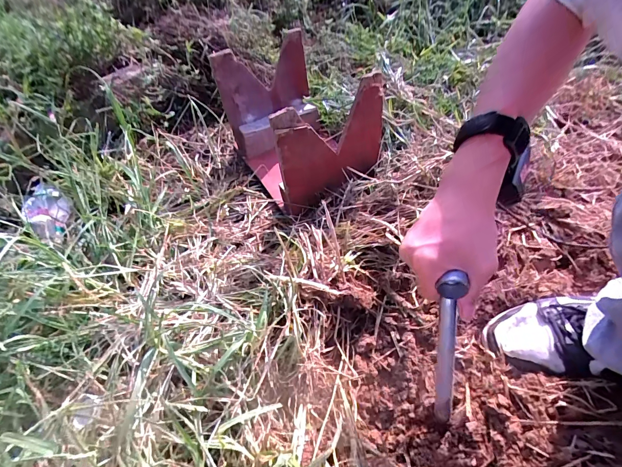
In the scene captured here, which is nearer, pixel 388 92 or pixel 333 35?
pixel 388 92

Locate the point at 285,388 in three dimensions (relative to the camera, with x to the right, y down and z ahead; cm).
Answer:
(-3.0, 18.0, 39.4)

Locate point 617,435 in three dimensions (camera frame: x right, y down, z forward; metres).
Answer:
(0.324, 0.213, 0.358)

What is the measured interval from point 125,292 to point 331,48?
0.885 m

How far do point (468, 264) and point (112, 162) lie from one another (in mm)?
720

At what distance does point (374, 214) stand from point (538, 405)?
335 millimetres

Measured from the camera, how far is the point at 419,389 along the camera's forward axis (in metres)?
0.433

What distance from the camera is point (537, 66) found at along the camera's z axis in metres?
0.329

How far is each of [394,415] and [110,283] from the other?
1.498 feet

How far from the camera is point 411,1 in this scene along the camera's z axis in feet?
3.384

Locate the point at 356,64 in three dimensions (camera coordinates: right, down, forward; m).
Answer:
(0.132, -0.484, 0.973)

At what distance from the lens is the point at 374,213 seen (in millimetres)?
581

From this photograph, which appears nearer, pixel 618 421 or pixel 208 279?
pixel 618 421

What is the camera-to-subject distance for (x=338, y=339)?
0.464m

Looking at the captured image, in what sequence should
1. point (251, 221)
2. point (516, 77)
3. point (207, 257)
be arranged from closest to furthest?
point (516, 77)
point (207, 257)
point (251, 221)

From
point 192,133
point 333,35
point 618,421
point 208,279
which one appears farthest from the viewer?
point 333,35

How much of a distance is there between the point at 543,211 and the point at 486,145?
13.83 inches

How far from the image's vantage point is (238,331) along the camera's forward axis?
41.5cm

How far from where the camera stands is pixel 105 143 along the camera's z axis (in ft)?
2.564

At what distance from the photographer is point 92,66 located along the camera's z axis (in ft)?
2.575

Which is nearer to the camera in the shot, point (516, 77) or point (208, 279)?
point (516, 77)

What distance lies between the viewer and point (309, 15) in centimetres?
114.2

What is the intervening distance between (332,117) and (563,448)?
2.346 ft
